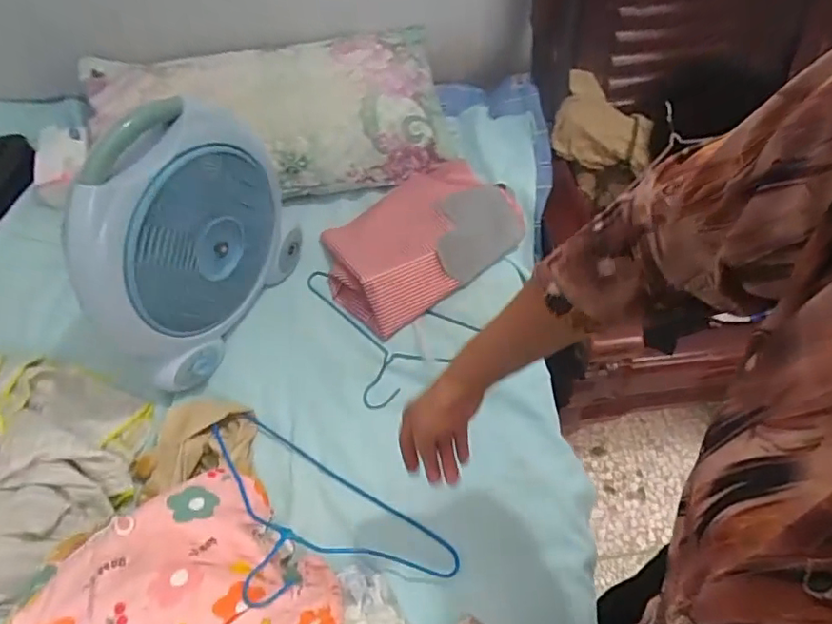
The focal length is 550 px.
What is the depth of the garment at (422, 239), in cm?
95.6
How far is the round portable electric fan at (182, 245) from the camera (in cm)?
75.5
